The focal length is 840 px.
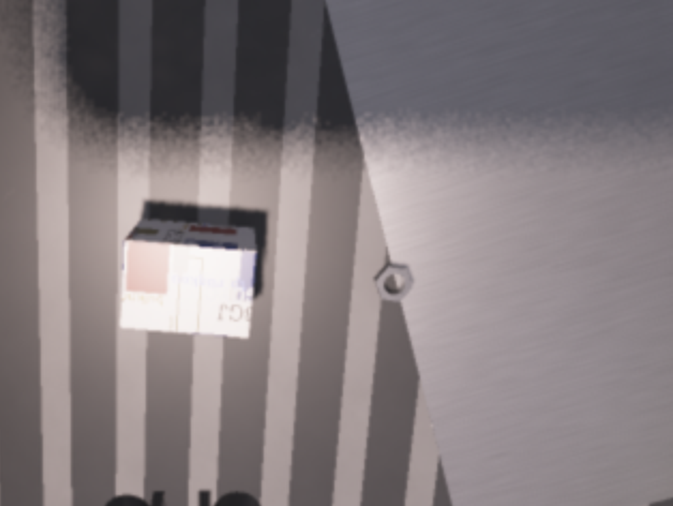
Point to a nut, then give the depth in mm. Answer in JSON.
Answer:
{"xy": [397, 292], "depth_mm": 505}

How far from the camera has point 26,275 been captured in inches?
19.09

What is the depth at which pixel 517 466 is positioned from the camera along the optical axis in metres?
0.542

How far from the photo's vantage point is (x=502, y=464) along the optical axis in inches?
21.27

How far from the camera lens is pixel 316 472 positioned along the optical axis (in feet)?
1.733

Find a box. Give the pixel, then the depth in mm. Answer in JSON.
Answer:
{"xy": [187, 277], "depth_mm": 420}

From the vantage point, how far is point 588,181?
513 millimetres

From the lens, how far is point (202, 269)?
42.0cm

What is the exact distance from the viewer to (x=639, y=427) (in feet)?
1.790

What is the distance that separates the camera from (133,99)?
0.475 meters
